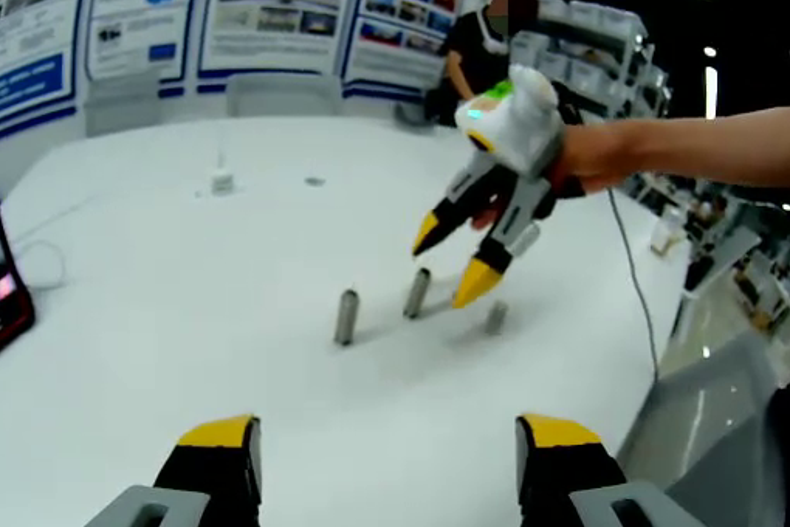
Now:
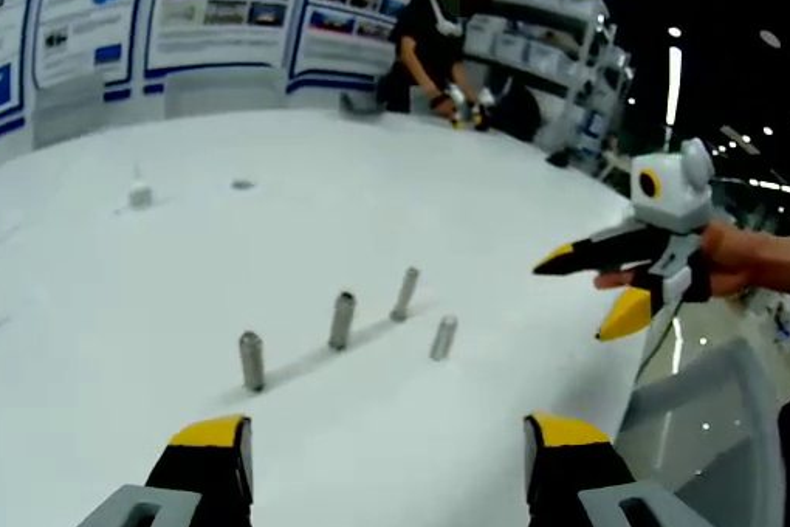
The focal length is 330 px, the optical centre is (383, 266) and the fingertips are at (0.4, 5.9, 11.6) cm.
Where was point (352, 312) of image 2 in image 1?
[427, 285]
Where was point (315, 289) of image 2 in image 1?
[388, 270]
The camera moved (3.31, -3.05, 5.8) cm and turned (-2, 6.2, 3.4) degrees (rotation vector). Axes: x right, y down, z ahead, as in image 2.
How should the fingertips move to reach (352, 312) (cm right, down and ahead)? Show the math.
Same point in image 1: (427, 285)
Lens distortion: small
Corrected for the turn = (427, 285) rotated by (2, -6.2, -3.4) degrees = (392, 272)
Parallax in x = 392 - 352 = 40 px
Pixels from centre = 392 - 383 = 9 px
Depth = (focal length * move right - pixels from centre * move ahead) / parallax = (330 * 3.31 - 9 * 5.8) / 40 = (1092.3 - 52.2) / 40 = 1040.1 / 40 = 26.0 cm
Right of the camera = (x - centre x) * depth / focal length = (352 - 383) * 26.0 / 330 = -2.4 cm
Down from the camera = (y - centre y) * depth / focal length = (312 - 266) * 26.0 / 330 = 3.6 cm
Offset = (right, down, depth) - fingertips = (-2.4, 3.6, 26.0) - (0.4, 5.9, 11.6) = (-2.8, -2.3, 14.4) cm
Would closing now pinch that exact spot? no
